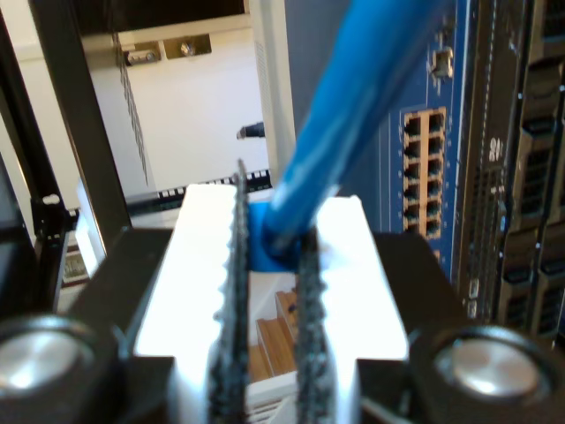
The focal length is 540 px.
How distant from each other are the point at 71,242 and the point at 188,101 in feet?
6.598

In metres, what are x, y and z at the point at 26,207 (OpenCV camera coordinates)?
(-0.444, -0.005, 0.919)

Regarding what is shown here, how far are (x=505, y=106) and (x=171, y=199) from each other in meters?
0.894

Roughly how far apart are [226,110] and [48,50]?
9.152 feet

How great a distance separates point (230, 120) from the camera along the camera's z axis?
9.844 feet

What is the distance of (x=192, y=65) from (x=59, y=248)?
208.3cm

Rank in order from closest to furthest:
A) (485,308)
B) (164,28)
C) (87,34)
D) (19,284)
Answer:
(87,34), (485,308), (19,284), (164,28)

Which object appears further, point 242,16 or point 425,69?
point 242,16

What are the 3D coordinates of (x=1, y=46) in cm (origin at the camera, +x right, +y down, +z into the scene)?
(-43.4, -24.7, 81.5)

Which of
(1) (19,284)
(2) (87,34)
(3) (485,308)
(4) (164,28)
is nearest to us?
(2) (87,34)

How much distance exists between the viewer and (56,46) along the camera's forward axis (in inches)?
9.20

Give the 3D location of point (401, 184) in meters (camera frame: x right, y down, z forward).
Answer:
(0.069, -0.016, 0.330)

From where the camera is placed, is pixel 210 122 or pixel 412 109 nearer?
pixel 412 109

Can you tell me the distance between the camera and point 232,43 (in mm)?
2846

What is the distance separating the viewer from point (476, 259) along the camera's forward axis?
36.4 centimetres

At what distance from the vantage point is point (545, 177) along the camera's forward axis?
1.117 feet

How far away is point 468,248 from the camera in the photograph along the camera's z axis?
14.11 inches

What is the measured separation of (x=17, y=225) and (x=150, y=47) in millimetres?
2120

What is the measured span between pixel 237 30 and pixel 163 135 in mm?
682

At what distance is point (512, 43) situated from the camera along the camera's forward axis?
293mm

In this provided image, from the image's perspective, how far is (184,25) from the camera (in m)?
2.758

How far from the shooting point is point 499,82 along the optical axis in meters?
0.302
